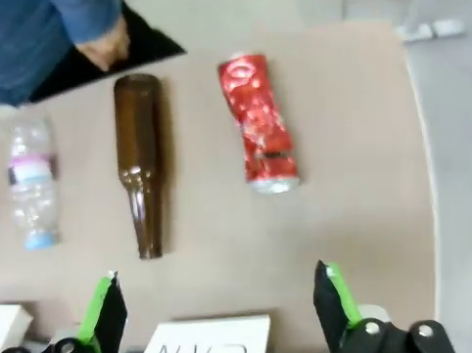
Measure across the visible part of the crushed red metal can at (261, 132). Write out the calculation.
Physical span ≈ 13.4 cm
Edge pixels: (240, 55), (278, 192)
Apparent span = sqrt((278 - 240)^2 + (192 - 55)^2) = 142 px
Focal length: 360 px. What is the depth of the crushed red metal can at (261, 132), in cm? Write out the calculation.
Distance = focal length * physical span / apparent span = 360 * 13.4 / 142 = 34.0 cm
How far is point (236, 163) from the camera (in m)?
0.368
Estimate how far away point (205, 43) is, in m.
1.326
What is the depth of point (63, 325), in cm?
44.3
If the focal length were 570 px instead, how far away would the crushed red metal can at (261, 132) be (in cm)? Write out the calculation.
Distance = focal length * physical span / apparent span = 570 * 13.4 / 142 = 53.8 cm
